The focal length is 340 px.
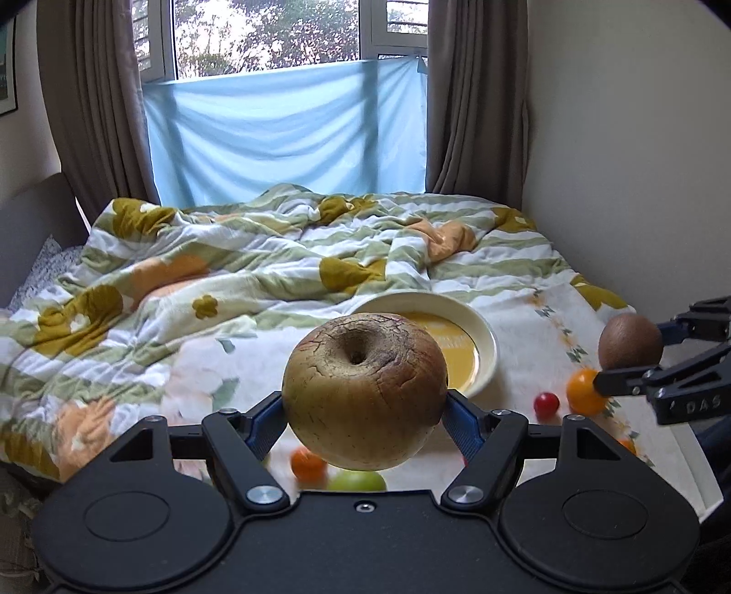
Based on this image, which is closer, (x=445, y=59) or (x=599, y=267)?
(x=599, y=267)

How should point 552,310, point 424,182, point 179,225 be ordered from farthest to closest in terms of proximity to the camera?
point 424,182, point 179,225, point 552,310

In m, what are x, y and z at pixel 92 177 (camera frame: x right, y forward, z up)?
(-1.210, 1.044, 0.628)

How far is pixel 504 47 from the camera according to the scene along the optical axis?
3.235ft

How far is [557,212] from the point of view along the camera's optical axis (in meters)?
1.12

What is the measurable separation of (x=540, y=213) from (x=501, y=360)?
1114mm

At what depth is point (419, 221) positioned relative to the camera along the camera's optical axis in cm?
105.5

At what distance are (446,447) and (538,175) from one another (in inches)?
51.30

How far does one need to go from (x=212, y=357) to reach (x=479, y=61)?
1.42 m

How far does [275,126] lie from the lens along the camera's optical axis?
4.249 ft

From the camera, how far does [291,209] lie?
115.5 cm

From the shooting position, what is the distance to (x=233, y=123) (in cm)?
124.8

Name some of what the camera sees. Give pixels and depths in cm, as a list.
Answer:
- red cherry tomato [547,405]: 33.3 cm
- rumpled floral quilt [229,256]: 91.3 cm
- cream bowl [484,329]: 41.3 cm
- kiwi [631,341]: 25.1 cm

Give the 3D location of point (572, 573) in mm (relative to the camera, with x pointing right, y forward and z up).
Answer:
(33, 35, -40)

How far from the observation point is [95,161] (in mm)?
1001

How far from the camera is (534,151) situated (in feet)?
3.85

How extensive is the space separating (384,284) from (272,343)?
35.7cm

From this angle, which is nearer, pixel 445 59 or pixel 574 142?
pixel 574 142
